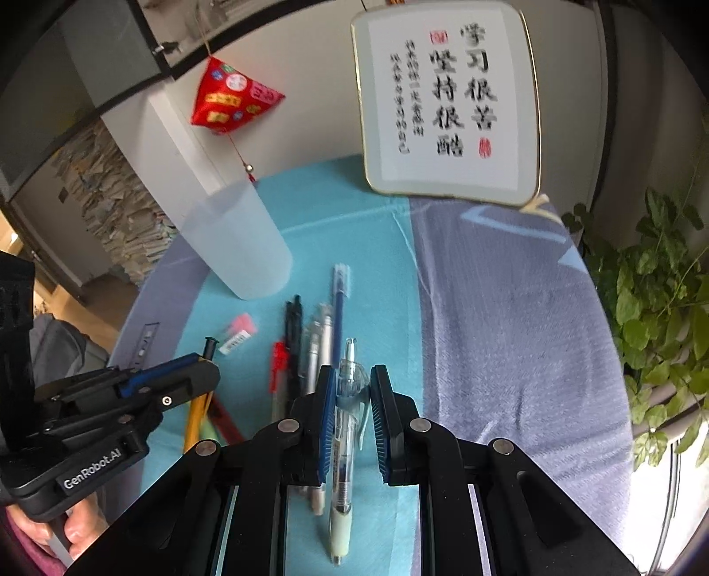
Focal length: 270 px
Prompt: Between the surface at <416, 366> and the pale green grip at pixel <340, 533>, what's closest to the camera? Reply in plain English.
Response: The pale green grip at pixel <340, 533> is closest.

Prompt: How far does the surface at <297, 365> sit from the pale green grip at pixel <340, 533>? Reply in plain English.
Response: It's about 12.3 cm.

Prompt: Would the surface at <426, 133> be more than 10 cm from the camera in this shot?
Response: Yes.

